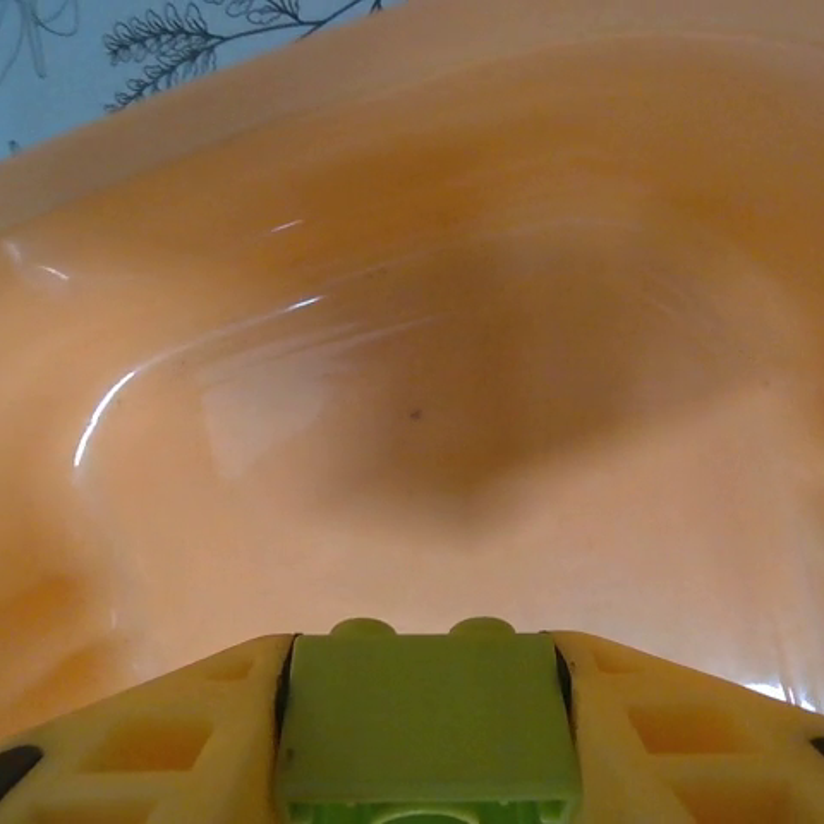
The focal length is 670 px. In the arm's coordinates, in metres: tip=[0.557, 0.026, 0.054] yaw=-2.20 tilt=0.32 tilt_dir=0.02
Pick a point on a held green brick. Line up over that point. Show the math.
Held green brick: at (418, 713)
Going straight down, the gripper lands at: (422, 666)
Offset right in the picture ≈ 0.002 m
Offset up in the picture ≈ 0.004 m
Picture right, in the arm's axes = (cos(yaw), sin(yaw)) = (cos(-2.20), sin(-2.20)) = (-0.589, -0.808)
Picture up, in the arm's axes = (-sin(yaw), cos(yaw)) = (0.808, -0.589)
Move = offset right × picture right + offset up × picture up = 0.002 × (-0.589, -0.808) + 0.004 × (0.808, -0.589) = (0.002, -0.004) m
Goal = tip + move = (0.557, 0.026) + (0.002, -0.004) = (0.559, 0.022) m
Distance to move = √(0.002² + (-0.004)²) = 0.004 m
Lined up to begin with (within 0.02 m)? 0.004 < 0.02, so yes
